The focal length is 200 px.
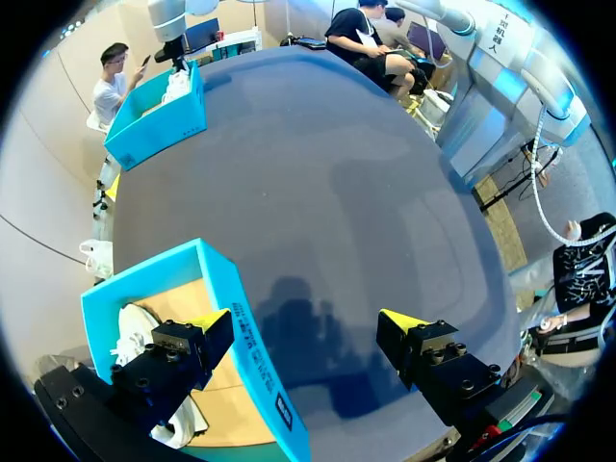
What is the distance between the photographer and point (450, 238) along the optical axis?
0.391 meters

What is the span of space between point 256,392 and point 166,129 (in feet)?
2.007

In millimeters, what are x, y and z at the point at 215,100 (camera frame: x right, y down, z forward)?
(-314, -464, 536)

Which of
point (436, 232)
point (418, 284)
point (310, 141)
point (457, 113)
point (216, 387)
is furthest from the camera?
point (457, 113)

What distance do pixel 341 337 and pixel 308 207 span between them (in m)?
0.252

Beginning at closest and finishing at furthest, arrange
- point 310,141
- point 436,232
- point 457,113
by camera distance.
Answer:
1. point 436,232
2. point 310,141
3. point 457,113

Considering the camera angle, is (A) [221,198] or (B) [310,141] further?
(B) [310,141]

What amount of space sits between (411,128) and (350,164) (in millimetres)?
295

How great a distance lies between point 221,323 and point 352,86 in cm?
80.2

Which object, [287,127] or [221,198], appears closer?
[221,198]

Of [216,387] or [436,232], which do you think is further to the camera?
[436,232]

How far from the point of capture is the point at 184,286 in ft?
1.078

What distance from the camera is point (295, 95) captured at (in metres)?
0.542

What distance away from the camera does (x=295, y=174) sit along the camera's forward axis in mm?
426

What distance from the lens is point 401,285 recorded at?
352mm

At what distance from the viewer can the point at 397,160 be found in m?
0.459

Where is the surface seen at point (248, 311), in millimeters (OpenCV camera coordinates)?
(-95, 126, 312)

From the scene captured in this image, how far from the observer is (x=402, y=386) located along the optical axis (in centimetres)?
28.0

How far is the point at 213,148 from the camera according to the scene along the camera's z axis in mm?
451

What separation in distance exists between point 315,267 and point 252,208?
0.554 feet

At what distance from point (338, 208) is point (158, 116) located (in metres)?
0.513

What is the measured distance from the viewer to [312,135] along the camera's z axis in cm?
47.3

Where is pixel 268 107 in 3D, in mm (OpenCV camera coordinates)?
(-114, -383, 514)
